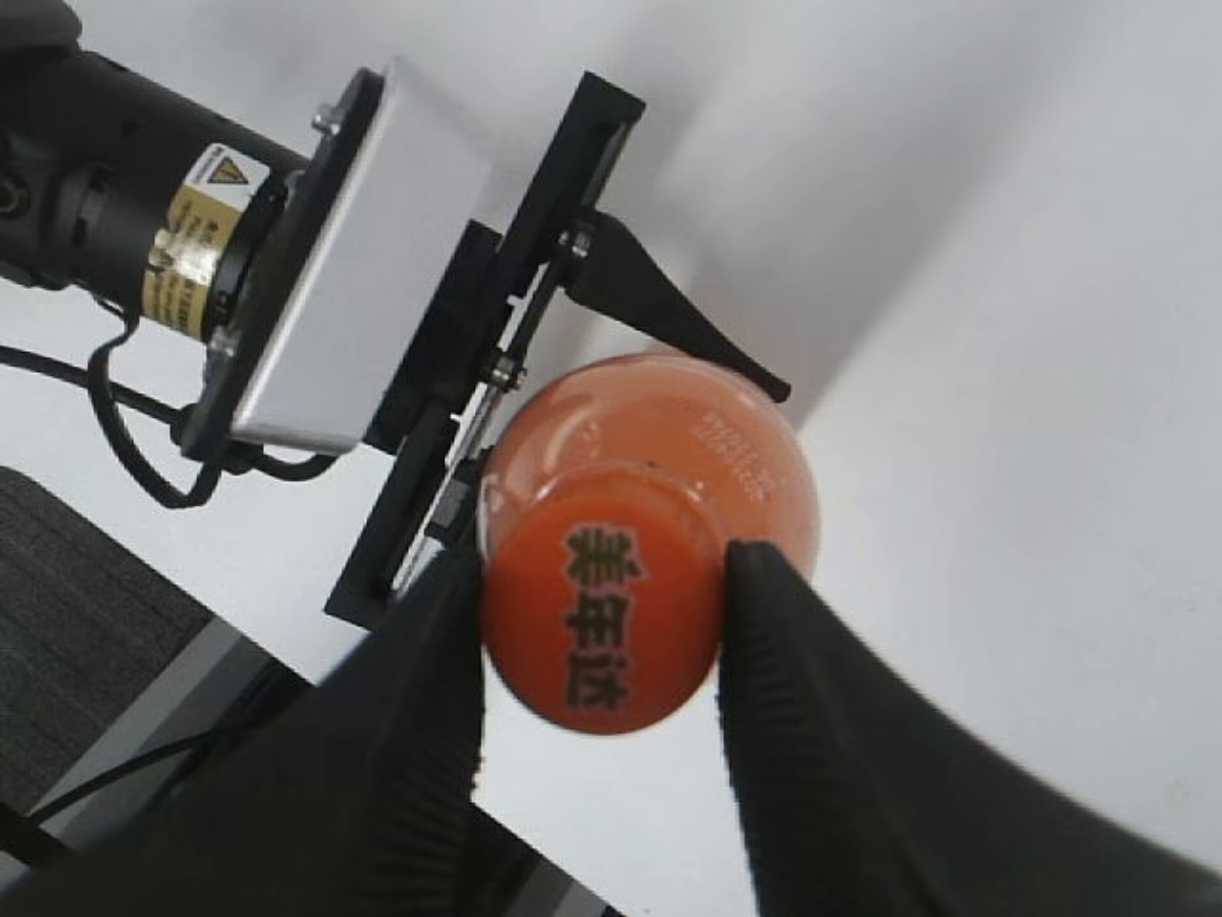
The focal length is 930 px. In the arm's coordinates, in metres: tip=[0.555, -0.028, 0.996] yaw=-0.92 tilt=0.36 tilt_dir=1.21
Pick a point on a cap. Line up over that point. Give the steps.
Cap: pixel (602, 619)
Where the gripper would land: (606, 619)
Gap right in the picture ≈ 0.002 m
Gap up in the picture ≈ 0.002 m
Picture right, in the arm's axes = (cos(yaw), sin(yaw)) = (cos(-0.92), sin(-0.92)) = (0.606, -0.796)
Picture up, in the arm's axes = (-sin(yaw), cos(yaw)) = (0.796, 0.606)
Move = gap right × picture right + gap up × picture up = 0.002 × (0.606, -0.796) + 0.002 × (0.796, 0.606) = (0.003, 0.000) m
Goal = tip + move = (0.555, -0.028) + (0.003, 0.000) = (0.558, -0.028) m
Distance to move = √(0.003² + 0.000²) = 0.003 m
Lined up to begin with (within 0.02 m)? 0.003 < 0.02, so yes
